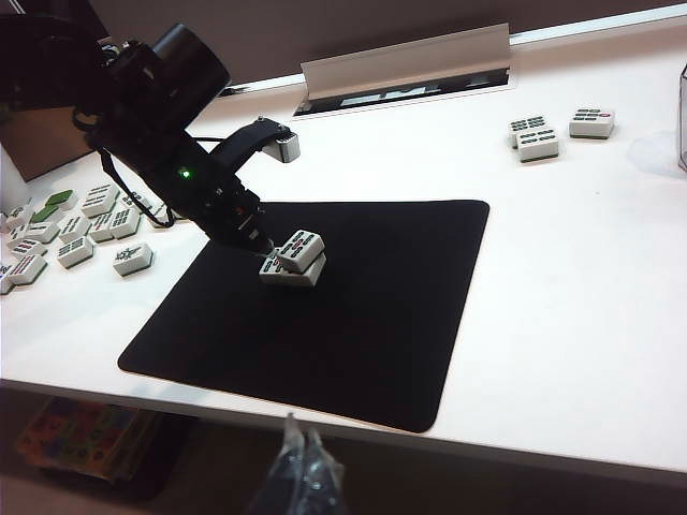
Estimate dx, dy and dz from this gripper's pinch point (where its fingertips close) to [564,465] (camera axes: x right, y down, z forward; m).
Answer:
(0.162, 0.112, 0.255)

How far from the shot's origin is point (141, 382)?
20.34 inches

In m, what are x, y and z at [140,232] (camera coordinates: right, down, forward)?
(-0.320, -0.036, 0.748)

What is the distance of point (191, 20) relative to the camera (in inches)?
37.38

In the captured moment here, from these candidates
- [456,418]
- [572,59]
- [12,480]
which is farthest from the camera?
[12,480]

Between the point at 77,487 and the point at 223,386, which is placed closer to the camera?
the point at 223,386

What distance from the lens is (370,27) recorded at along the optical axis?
2.862ft

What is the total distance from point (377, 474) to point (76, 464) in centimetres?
75.7

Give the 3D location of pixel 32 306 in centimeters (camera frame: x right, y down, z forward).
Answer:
(-44.2, 7.0, 68.5)

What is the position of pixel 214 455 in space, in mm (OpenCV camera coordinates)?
(-379, 559, 1372)

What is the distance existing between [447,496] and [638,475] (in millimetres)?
888

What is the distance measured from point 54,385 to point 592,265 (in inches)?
22.99

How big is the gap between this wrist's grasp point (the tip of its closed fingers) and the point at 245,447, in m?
1.388

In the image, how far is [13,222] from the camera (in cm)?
87.3

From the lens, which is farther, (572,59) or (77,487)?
(77,487)

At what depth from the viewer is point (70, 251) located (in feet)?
2.374

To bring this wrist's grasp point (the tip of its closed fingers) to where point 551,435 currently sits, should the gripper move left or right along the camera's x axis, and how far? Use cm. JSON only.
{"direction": "right", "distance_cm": 15.6}

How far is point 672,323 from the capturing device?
1.282 ft

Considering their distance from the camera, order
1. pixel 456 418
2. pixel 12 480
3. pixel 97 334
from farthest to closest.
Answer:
pixel 12 480
pixel 97 334
pixel 456 418

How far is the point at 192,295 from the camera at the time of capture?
59.4cm

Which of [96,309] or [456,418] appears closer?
[456,418]

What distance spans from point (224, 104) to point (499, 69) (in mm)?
558

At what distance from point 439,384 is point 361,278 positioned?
158mm

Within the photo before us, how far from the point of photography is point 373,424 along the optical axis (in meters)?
0.404

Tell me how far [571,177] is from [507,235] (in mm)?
112

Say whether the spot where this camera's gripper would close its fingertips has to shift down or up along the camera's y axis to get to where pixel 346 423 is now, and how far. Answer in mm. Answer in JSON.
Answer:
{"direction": "down", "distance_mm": 104}

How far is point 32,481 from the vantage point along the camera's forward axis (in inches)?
58.44
